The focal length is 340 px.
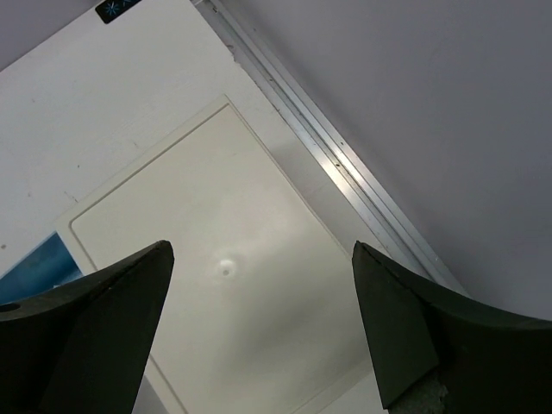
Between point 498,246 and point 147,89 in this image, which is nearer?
point 498,246

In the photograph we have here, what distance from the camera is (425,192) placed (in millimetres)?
365

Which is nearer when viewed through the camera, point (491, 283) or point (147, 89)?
point (491, 283)

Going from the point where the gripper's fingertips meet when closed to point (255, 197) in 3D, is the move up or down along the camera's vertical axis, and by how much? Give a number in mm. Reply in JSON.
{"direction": "up", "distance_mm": 28}

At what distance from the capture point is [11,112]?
457 mm

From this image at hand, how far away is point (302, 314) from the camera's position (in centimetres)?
23.8

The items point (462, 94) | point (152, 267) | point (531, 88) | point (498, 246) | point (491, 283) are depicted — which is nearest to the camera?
point (152, 267)

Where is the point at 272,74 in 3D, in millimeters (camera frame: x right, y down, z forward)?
(-4, -185, 453)

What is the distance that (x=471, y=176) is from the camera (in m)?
0.272

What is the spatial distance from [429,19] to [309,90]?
25.1 cm

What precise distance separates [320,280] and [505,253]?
0.607ft

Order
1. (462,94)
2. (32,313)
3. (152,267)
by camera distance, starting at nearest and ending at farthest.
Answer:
(32,313)
(152,267)
(462,94)

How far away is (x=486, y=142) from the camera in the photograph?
23.2 centimetres

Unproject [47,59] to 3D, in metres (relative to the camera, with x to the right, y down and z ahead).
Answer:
(-0.317, -0.211, 0.463)

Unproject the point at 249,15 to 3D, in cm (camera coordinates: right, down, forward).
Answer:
(-3.7, -27.5, 46.8)

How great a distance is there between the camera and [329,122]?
0.443m

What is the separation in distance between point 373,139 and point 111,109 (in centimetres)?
33.9

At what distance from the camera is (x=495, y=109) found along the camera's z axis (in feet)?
0.678

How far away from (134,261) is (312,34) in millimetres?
328

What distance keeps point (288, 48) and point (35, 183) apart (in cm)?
37.6

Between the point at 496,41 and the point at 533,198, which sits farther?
the point at 533,198

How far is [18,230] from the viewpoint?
17.05 inches

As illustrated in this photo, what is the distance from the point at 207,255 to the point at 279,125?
9.08 inches

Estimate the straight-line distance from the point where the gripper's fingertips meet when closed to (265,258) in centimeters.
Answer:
9.7

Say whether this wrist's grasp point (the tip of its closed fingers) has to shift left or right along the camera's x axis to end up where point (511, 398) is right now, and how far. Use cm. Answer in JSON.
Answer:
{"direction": "right", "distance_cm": 4.5}

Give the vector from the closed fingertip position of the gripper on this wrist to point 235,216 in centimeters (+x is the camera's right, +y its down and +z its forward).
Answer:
(-2.4, -1.3, 10.1)

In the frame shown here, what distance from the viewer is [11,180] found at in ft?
1.454
